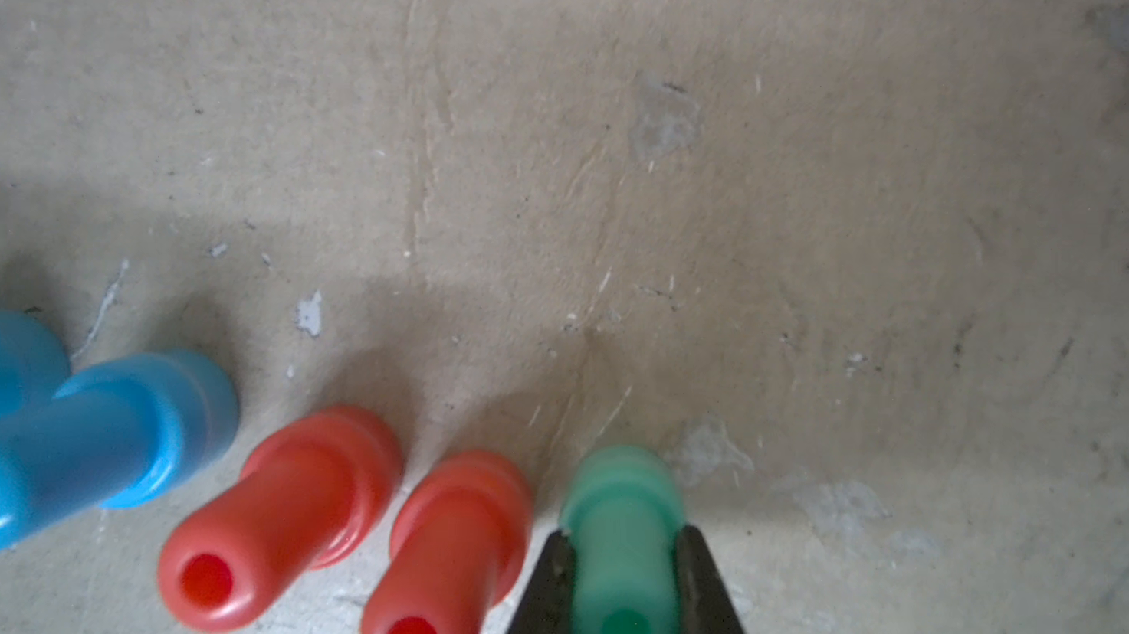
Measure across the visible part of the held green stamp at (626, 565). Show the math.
True size: about 1.6 cm
Opposite edges: (574, 571), (674, 561)
Size in the image = sqrt((674 - 574)^2 + (571 - 561)^2) = 100 px
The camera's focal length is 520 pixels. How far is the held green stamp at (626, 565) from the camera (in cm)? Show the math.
Distance from the camera = focal length * true size / size in the image = 520 * 1.6 / 100 = 8.3 cm
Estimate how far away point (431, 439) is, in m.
0.112
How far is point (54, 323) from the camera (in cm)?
10.9
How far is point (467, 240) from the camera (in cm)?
11.2
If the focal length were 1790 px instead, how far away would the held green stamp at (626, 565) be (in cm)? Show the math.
Distance from the camera = focal length * true size / size in the image = 1790 * 1.6 / 100 = 28.6 cm
